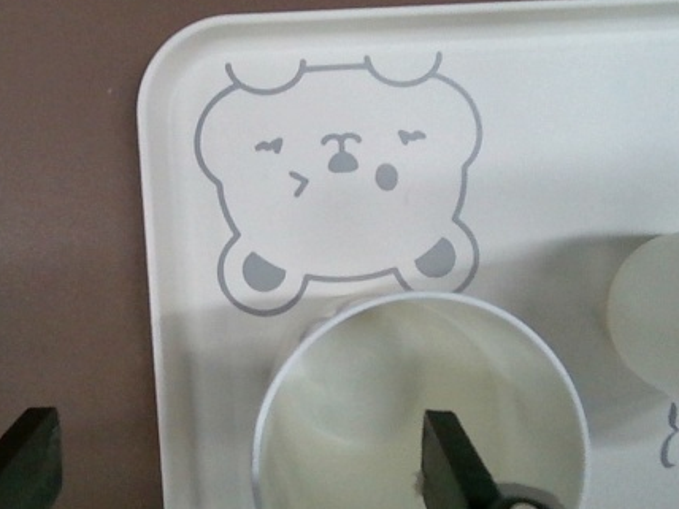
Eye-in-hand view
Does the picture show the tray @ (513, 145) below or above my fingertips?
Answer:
Above
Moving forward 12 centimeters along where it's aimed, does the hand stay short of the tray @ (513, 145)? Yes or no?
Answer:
No
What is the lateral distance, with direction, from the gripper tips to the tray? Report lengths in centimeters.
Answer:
Right by 9.6 centimeters
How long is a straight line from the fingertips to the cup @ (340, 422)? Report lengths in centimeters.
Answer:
6.2 centimeters
